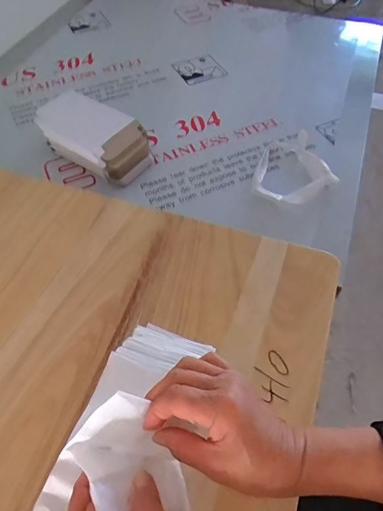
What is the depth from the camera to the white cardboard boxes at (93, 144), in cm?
69.5
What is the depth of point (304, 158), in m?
0.673
